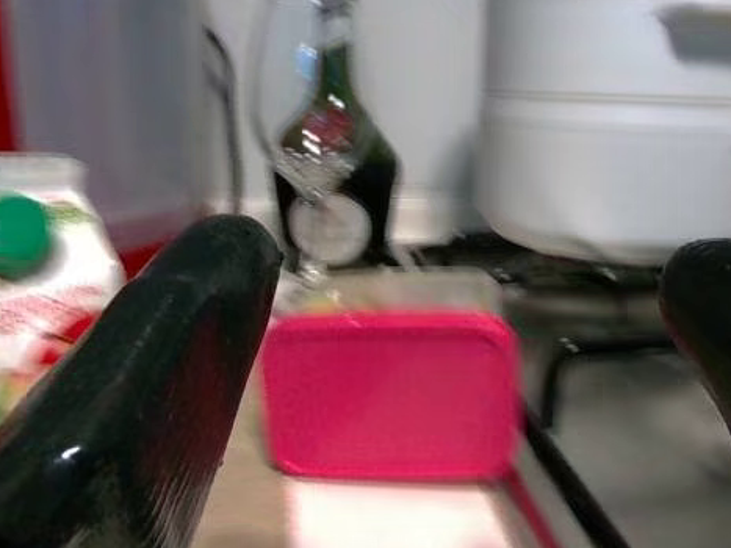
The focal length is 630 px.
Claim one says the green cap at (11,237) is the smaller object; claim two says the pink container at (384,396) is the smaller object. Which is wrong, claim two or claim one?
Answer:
claim two
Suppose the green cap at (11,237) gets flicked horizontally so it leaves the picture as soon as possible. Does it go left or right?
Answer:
left
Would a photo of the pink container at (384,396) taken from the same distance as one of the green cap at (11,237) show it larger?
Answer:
yes
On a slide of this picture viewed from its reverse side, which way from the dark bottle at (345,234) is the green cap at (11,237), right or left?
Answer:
right
